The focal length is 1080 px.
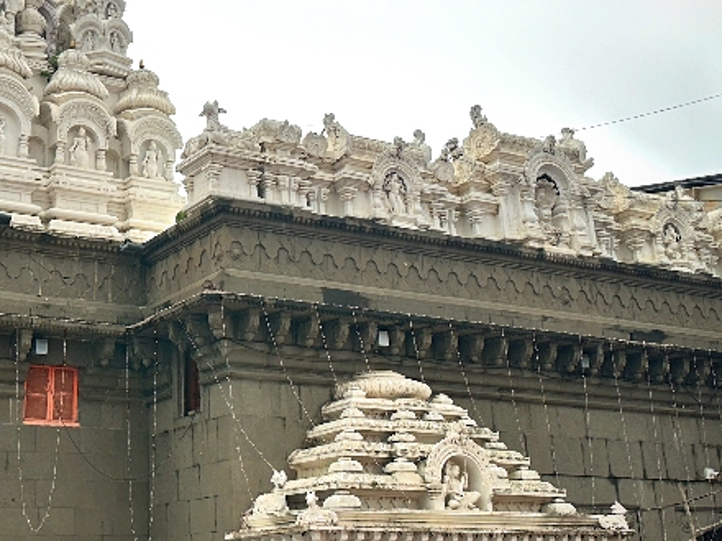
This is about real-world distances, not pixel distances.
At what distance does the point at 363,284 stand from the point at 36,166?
18.7ft

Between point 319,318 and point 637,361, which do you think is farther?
point 637,361

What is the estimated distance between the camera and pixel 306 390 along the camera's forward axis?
50.2 feet

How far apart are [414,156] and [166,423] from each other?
19.0ft

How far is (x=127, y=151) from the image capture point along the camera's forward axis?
1830 cm

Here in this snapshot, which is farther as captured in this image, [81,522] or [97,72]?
[97,72]

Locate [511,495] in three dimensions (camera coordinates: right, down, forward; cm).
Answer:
(194, 298, 1490)

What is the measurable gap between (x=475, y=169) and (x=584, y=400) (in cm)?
420

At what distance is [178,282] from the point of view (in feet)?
51.7

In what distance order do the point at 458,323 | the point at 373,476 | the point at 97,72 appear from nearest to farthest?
1. the point at 373,476
2. the point at 458,323
3. the point at 97,72

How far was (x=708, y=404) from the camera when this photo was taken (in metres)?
20.3

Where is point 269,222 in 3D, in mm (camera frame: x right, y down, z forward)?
(-1311, -693, 15396)

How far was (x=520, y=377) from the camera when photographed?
17.8 m

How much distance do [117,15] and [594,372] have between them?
36.1ft

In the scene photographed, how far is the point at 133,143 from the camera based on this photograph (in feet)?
59.8

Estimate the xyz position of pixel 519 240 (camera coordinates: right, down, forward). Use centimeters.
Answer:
(256, -51, 1835)

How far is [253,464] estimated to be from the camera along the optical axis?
1442cm

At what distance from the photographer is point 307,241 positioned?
15.8 meters

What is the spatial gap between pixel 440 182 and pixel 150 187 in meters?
4.81

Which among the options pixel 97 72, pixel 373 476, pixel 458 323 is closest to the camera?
pixel 373 476

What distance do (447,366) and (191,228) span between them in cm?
450

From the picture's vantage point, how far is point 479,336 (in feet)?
55.7

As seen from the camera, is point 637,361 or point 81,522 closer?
point 81,522
